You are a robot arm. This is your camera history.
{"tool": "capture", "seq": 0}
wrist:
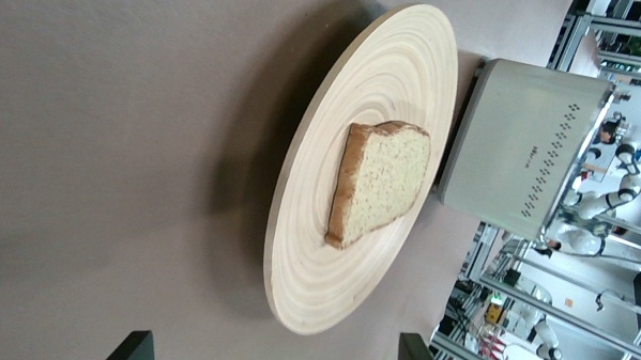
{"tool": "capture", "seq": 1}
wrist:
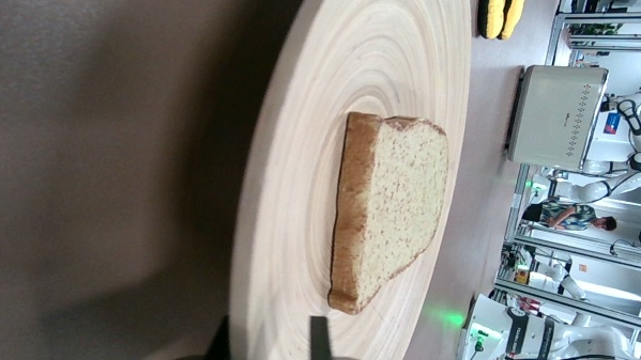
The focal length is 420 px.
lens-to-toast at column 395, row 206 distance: 27.3 centimeters.
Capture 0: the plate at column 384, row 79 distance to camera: 34.8 centimeters.
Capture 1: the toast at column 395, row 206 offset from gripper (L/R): 7.1 centimeters to the right.
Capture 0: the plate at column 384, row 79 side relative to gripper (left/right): Right.
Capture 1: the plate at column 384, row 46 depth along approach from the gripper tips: 7.5 centimeters.
